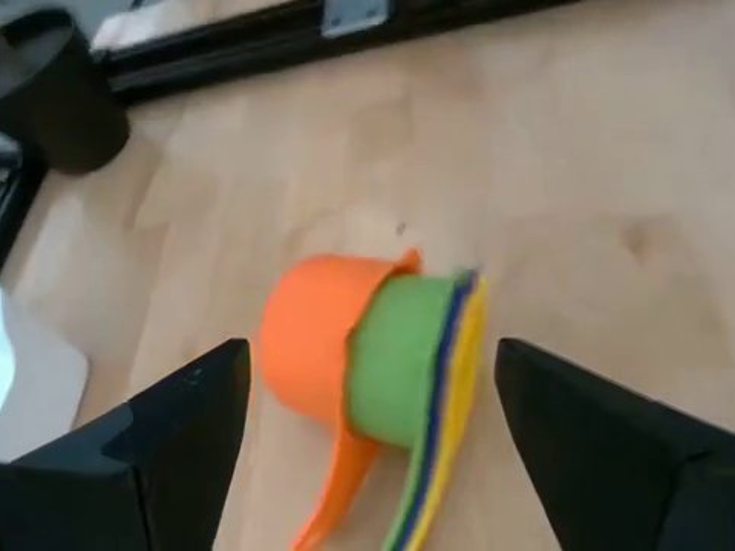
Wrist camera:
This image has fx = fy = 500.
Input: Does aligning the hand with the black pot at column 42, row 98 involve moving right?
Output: No
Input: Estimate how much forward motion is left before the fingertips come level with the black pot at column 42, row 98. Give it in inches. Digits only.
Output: 12.0
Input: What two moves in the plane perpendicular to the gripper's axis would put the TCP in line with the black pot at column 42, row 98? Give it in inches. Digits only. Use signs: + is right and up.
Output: (-9.2, 2.3)
